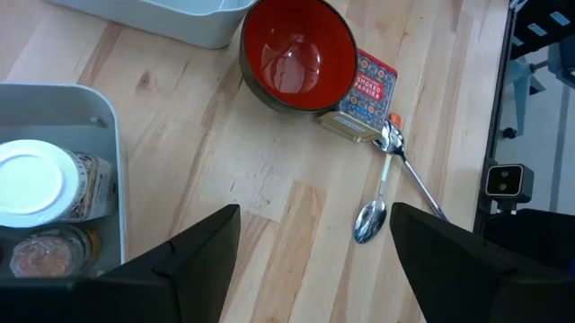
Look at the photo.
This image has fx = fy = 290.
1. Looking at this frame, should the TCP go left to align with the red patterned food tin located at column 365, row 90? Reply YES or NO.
NO
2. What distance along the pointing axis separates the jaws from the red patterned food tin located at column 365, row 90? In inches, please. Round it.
That'd be 9in.
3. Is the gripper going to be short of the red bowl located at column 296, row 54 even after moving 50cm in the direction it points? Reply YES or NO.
NO
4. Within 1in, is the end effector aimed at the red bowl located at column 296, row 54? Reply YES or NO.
NO
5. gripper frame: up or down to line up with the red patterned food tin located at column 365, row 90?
It's up.
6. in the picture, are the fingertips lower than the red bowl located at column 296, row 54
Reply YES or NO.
YES.
